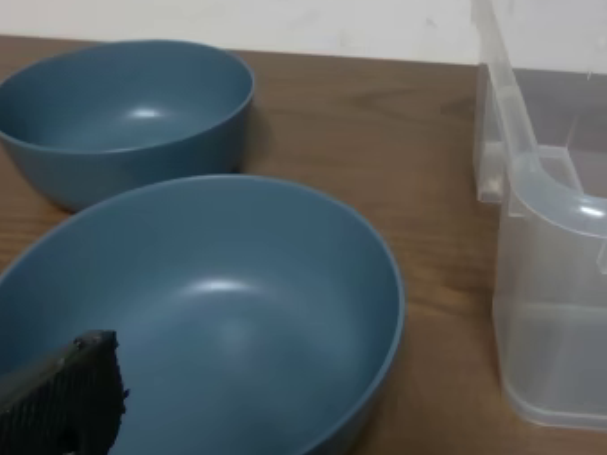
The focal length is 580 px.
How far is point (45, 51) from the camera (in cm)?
58.6
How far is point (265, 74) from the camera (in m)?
0.57
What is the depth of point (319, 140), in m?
0.47
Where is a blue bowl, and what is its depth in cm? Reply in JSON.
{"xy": [119, 117], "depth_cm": 46.2}
